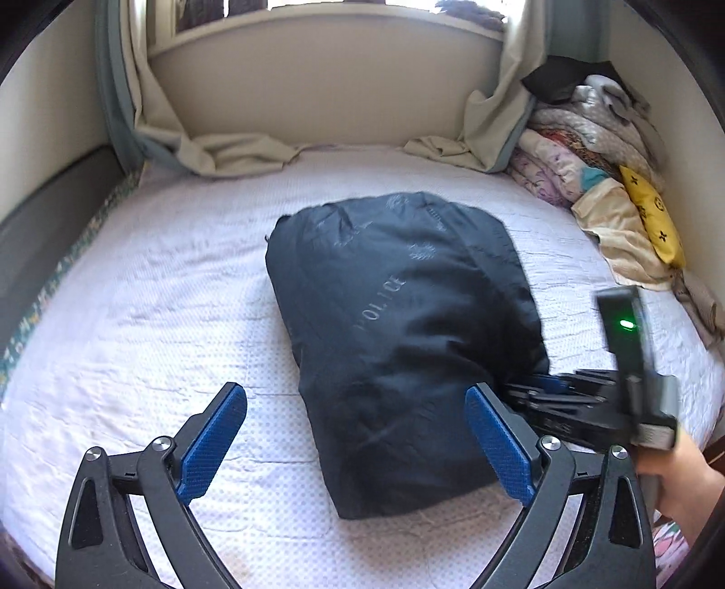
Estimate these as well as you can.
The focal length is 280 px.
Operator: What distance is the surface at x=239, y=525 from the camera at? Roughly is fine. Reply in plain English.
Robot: The surface at x=239, y=525 lies at roughly 172 millimeters from the camera.
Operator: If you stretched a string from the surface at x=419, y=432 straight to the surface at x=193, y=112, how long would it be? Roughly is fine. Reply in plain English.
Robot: As the crow flies, the surface at x=419, y=432 to the surface at x=193, y=112 is 1046 millimeters.
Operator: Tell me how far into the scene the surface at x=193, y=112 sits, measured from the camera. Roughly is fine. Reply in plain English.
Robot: Along the camera's viewing axis, the surface at x=193, y=112 is 644 millimeters out.
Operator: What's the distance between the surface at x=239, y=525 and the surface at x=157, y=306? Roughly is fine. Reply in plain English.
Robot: A straight line from the surface at x=239, y=525 to the surface at x=157, y=306 would be 339 millimeters long.
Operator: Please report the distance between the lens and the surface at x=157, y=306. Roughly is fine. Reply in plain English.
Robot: The surface at x=157, y=306 appears at a camera distance of 358 millimeters.
